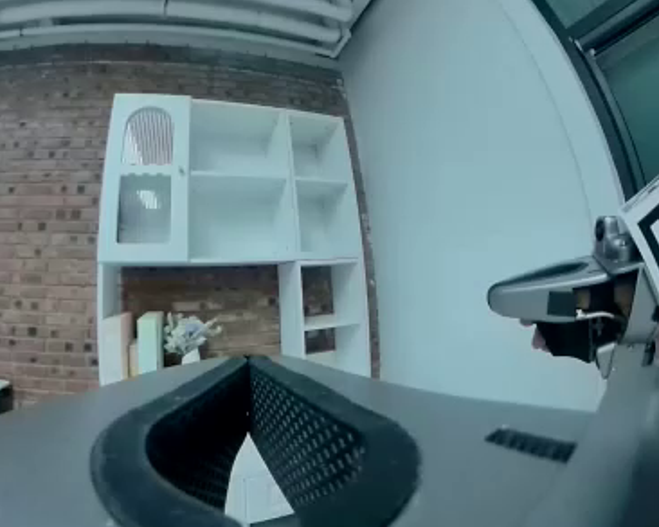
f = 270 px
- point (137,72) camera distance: 963 millimeters
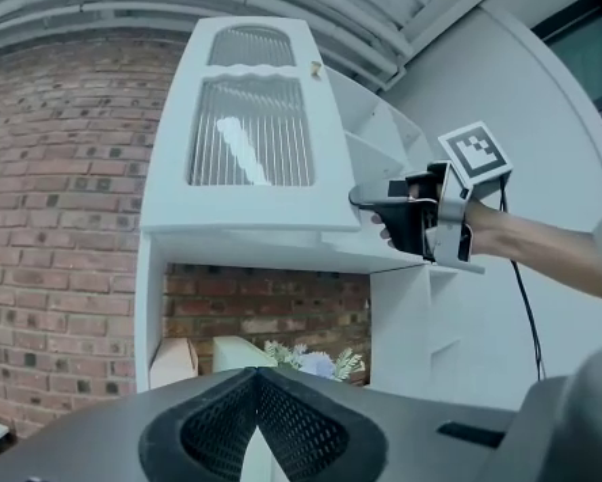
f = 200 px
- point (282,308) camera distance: 635 millimeters
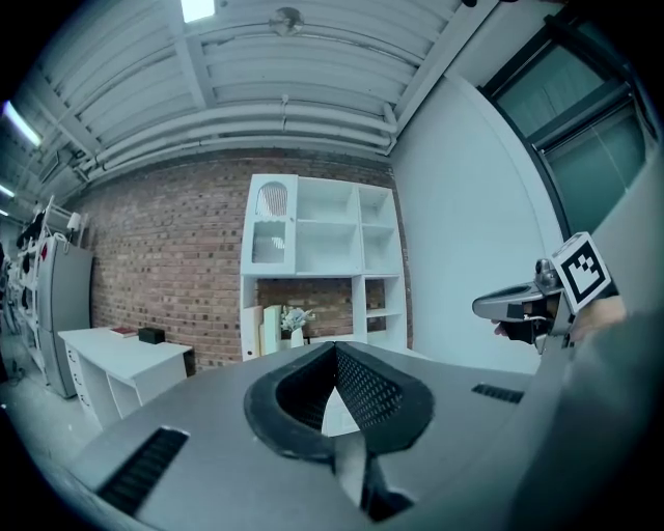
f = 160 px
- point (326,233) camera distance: 1118 millimeters
